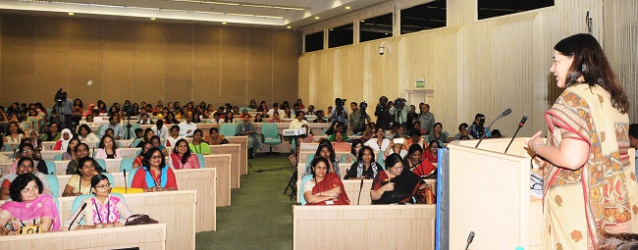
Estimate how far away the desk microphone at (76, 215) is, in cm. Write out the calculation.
Edge pixels: (86, 202), (67, 230)
Physical size parallel to the image plane ~ 26.8 cm
Size in the image = sqrt((86 - 67)**2 + (230 - 202)**2) = 34 px
Focal length ~ 580 px
Depth = focal length * physical size / size in the image = 580 * 26.8 / 34 = 457.2 cm
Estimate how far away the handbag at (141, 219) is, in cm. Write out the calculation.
Edge pixels: (124, 224), (158, 221)
Physical size parallel to the image plane ~ 27.1 cm
Size in the image = sqrt((158 - 124)**2 + (224 - 221)**2) = 34 px
Depth = focal length * physical size / size in the image = 580 * 27.1 / 34 = 462.3 cm
